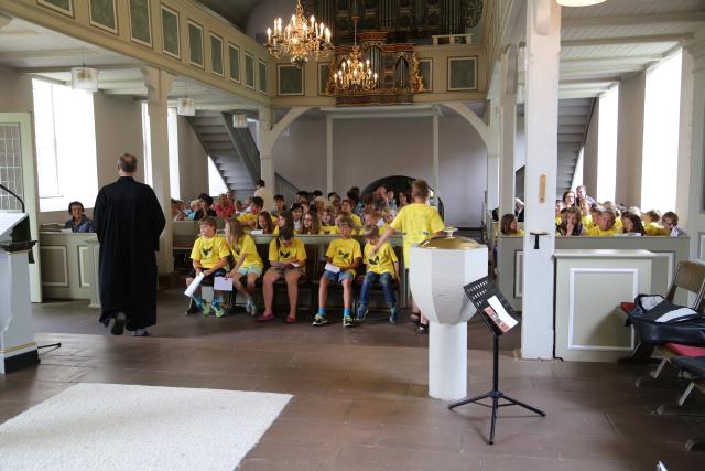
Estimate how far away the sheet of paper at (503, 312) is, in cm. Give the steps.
Endpoints: (487, 299), (511, 328)
Real span ≈ 22.6 cm
Span in pixels = √((511 - 487)² + (328 - 299)²) = 38 px
Focal length ≈ 600 px
Distance = focal length · real span / span in pixels = 600 · 22.6 / 38 = 356.8 cm
